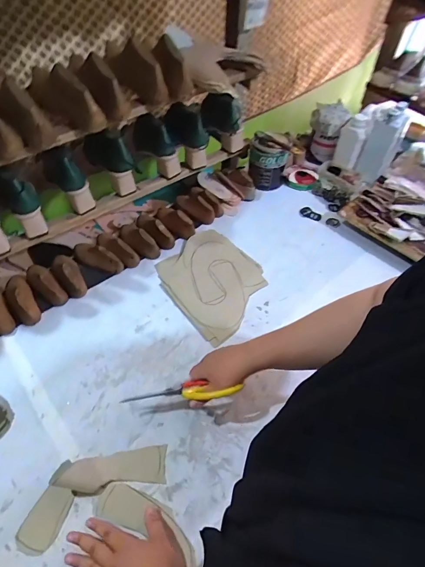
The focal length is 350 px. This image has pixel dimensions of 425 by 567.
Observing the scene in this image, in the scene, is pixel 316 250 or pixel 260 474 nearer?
pixel 260 474

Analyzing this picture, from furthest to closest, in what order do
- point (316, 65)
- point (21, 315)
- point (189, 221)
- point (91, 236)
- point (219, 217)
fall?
point (316, 65)
point (91, 236)
point (219, 217)
point (189, 221)
point (21, 315)

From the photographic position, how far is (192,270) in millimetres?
824

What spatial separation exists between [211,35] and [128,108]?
61.5cm

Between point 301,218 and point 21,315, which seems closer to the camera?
point 21,315

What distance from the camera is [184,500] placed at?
55.8 centimetres

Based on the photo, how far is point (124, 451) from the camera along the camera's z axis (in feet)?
1.966

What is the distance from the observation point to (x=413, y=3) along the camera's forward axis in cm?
100.9

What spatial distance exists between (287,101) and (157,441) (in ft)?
4.603

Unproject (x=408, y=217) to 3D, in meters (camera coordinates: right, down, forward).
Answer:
(0.484, -0.163, 0.861)

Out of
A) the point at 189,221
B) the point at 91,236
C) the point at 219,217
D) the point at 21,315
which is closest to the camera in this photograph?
the point at 21,315

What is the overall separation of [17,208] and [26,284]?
0.176 meters

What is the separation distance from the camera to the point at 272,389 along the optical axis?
66.0 cm

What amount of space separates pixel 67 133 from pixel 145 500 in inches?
26.22

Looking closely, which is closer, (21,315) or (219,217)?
(21,315)

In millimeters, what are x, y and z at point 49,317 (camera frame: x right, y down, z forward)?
(-351, 74, 751)

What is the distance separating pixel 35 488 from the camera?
1.852 ft

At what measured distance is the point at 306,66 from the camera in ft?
4.532

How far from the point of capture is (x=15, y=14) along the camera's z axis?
2.524ft

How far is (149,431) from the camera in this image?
621mm

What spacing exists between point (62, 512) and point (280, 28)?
1.475 meters

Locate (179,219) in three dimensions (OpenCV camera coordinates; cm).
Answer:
(-8.4, -16.5, 89.4)

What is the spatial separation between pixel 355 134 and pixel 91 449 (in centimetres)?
101.5
